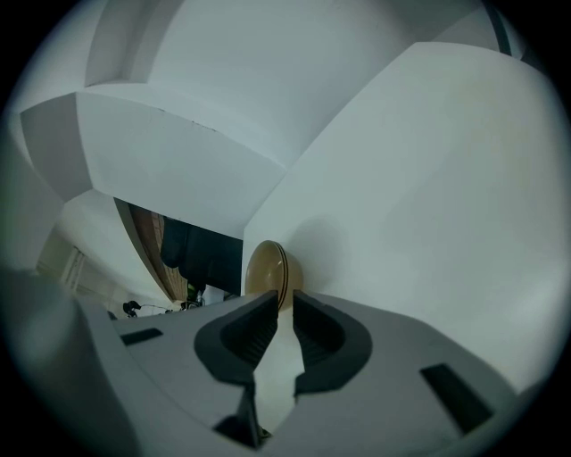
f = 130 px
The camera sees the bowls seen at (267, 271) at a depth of 228 mm.
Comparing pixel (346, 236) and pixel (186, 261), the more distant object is pixel (186, 261).
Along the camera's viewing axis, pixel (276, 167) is 350 mm out.
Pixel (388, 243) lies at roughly 118 mm from the camera.
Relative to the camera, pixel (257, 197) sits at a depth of 428 mm.
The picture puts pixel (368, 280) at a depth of 123 mm.
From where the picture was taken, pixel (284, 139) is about 298 mm away.
